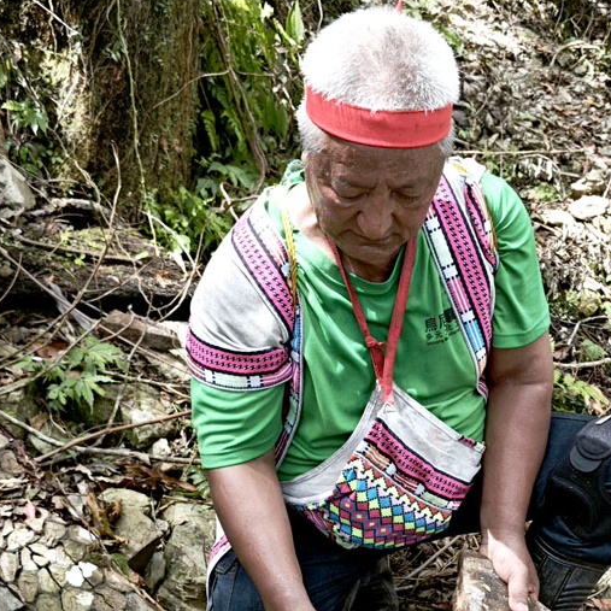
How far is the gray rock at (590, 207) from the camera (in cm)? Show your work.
Opposite edges: (567, 209), (608, 207)
Real size ≈ 23.5 cm
Size in the image = √((608 - 567)² + (209 - 207)²) = 41 px
Focal length ≈ 910 px
Depth = focal length × real size / size in the image = 910 × 23.5 / 41 = 521.6 cm
